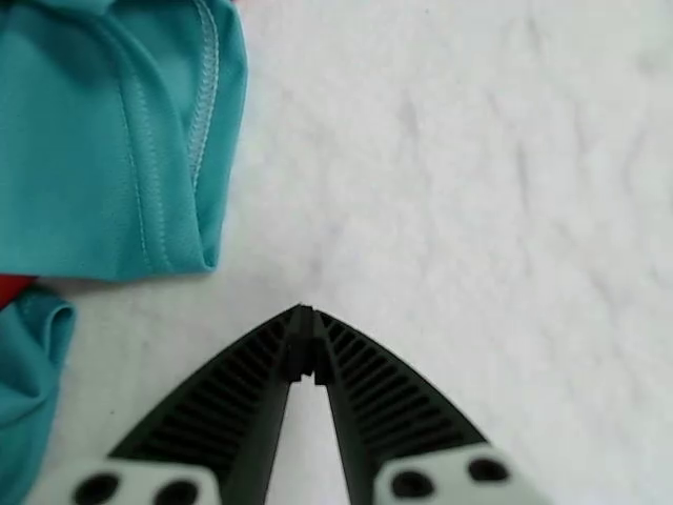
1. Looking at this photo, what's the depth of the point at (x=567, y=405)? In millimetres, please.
139
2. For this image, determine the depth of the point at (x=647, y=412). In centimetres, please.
13.7
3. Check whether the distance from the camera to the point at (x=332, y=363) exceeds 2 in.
Yes
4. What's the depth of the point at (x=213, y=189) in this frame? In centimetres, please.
14.6
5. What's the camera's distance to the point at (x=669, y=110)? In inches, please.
5.8
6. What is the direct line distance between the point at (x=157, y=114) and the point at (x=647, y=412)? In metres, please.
0.169
